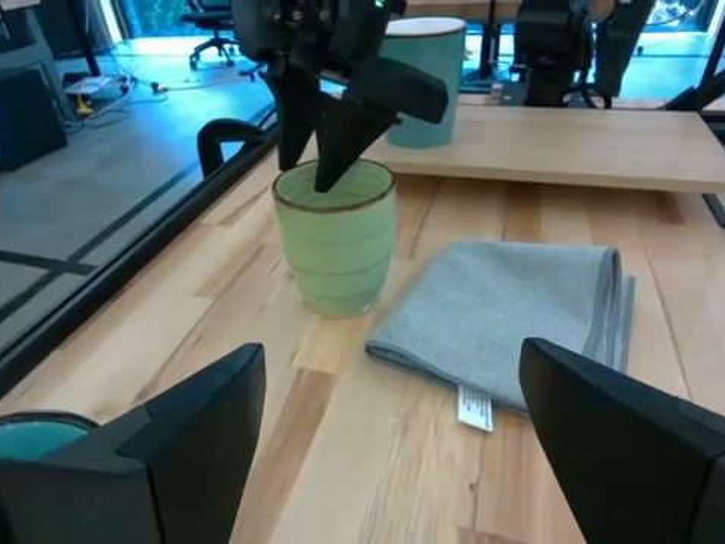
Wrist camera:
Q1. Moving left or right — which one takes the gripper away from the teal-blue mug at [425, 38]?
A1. left

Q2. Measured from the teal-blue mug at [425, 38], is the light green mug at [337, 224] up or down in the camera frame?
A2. down

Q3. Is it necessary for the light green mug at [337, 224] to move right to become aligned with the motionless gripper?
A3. yes

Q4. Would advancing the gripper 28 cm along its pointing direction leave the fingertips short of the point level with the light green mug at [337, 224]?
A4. no

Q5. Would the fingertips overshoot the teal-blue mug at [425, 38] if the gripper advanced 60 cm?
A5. yes

